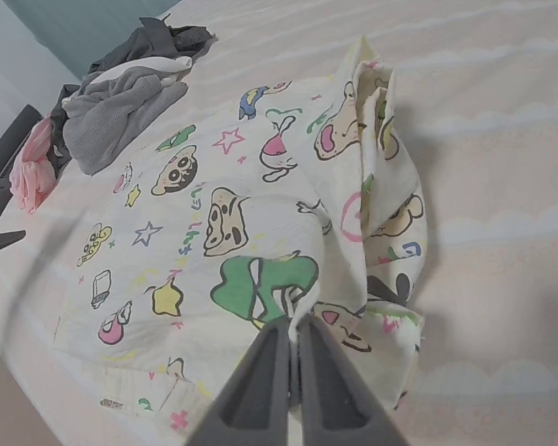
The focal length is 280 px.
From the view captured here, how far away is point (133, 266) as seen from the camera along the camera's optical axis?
189 millimetres

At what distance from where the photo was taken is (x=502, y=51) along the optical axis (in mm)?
168

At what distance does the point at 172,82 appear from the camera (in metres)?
0.43

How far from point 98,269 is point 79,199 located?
278mm

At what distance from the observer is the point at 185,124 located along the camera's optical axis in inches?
13.11

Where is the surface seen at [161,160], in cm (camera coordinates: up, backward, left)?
(5.2, -23.5, 10.4)

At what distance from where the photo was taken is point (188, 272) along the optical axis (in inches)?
6.17

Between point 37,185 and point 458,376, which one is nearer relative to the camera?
point 458,376

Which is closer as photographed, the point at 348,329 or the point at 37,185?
the point at 348,329

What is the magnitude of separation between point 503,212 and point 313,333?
0.13 metres

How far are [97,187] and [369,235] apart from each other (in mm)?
416

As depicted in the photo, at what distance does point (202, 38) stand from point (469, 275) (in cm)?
54.8

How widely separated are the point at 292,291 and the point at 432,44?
0.25 m

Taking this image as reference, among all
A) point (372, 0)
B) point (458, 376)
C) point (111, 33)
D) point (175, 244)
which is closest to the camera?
point (458, 376)

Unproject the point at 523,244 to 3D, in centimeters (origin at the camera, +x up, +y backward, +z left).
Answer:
(-1.6, -12.0, -12.5)

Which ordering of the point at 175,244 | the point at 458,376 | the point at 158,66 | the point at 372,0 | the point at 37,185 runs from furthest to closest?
1. the point at 37,185
2. the point at 158,66
3. the point at 372,0
4. the point at 175,244
5. the point at 458,376

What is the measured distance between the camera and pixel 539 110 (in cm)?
13.8

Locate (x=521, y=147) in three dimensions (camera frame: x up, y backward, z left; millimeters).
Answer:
(41, -138, -150)

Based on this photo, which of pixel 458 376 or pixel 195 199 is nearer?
pixel 458 376

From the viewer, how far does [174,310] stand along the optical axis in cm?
14.6

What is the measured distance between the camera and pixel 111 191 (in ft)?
1.17

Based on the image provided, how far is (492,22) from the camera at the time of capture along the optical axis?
7.23 inches

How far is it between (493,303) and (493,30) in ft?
0.78
